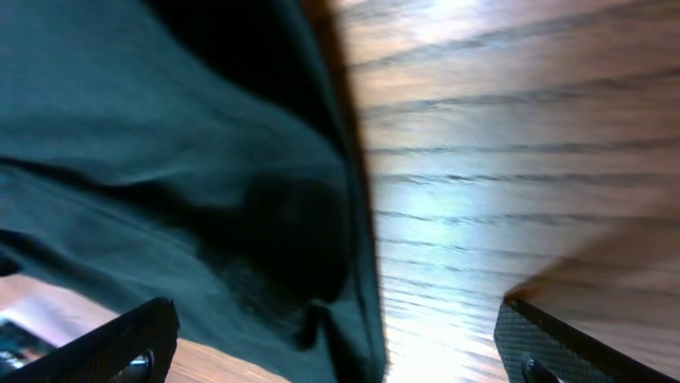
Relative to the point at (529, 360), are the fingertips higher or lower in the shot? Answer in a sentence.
In the shot, the fingertips appear higher than the point at (529, 360).
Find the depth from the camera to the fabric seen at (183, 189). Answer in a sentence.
From the lens, the fabric is about 4.9 in away.
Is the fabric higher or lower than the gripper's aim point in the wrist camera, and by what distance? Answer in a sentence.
To bring the jaws onto the fabric vertically in the wrist view, the gripper should travel 0.8 in up.
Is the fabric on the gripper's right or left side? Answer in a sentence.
With the gripper as reference, the fabric sits to the left.
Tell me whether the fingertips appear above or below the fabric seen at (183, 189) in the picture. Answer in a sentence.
The fingertips appear below the fabric seen at (183, 189) in the picture.
